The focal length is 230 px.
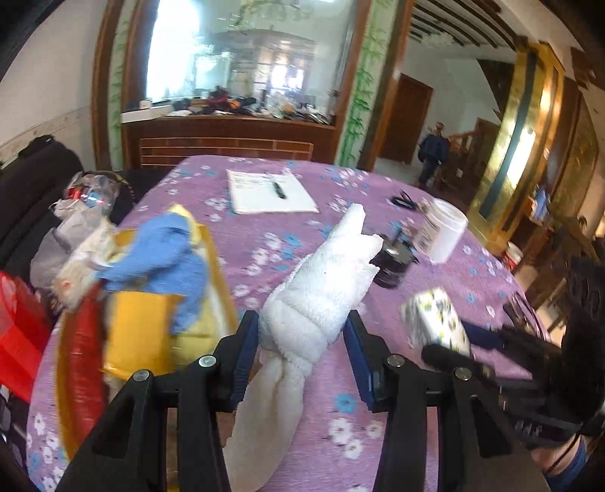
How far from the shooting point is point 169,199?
1.328 ft

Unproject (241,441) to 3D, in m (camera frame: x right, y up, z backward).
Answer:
(-0.027, -0.082, -0.075)

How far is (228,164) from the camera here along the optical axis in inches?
23.23

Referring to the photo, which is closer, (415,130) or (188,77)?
(188,77)

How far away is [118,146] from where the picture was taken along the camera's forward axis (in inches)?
40.66

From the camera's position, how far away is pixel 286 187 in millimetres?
531

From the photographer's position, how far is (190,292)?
18.2 centimetres

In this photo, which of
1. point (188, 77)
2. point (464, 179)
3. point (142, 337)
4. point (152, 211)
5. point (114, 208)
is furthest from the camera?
point (464, 179)

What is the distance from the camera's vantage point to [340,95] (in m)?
1.033

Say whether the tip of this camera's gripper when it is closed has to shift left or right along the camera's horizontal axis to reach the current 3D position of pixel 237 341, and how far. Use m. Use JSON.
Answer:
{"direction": "left", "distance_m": 0.026}

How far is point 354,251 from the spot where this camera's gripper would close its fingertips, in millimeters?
47

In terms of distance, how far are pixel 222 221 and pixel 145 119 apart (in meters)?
1.037

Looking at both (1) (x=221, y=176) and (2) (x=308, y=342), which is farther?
(1) (x=221, y=176)

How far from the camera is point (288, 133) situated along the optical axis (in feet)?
3.556

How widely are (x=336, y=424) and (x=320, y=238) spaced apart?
0.287 metres

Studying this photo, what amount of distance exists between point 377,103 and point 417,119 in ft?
13.110

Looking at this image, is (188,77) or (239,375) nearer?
(239,375)

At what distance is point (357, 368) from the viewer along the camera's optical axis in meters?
0.084

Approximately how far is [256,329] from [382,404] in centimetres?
6.9

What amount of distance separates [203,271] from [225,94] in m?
1.192

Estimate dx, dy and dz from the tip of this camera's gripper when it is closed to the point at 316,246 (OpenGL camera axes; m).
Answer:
(0.024, 0.047, -0.244)

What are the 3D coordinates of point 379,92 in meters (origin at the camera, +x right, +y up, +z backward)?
(0.463, 0.966, -1.092)

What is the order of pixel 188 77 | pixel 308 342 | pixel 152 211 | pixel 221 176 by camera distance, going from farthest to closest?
pixel 188 77
pixel 221 176
pixel 152 211
pixel 308 342

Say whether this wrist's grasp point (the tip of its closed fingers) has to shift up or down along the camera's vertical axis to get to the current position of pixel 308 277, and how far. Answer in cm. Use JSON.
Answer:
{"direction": "up", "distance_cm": 2.4}

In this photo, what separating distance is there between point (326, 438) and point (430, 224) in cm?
39.9

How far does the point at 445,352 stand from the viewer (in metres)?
0.120

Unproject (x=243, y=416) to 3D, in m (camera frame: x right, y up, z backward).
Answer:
(-0.026, -0.073, -0.084)
